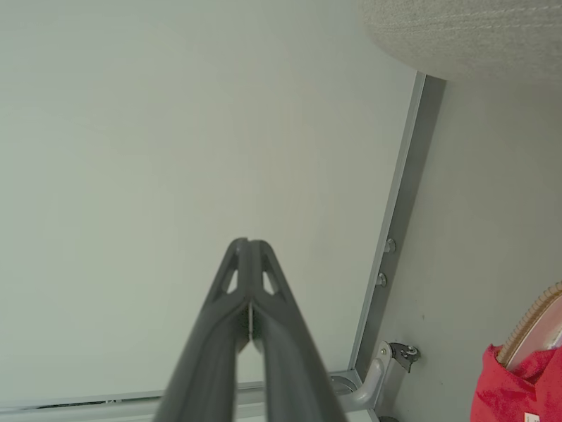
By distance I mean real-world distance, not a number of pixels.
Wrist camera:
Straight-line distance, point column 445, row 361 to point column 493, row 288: 21.1 centimeters.
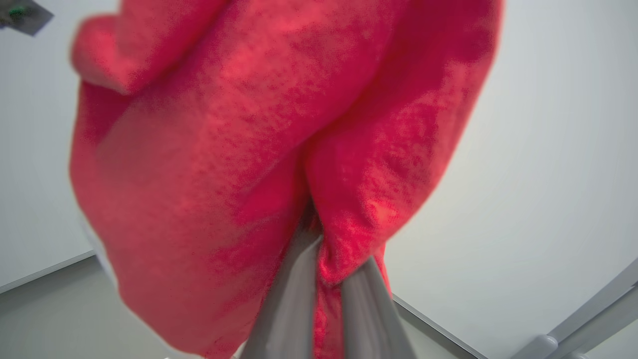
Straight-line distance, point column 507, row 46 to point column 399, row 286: 61.0 centimeters.
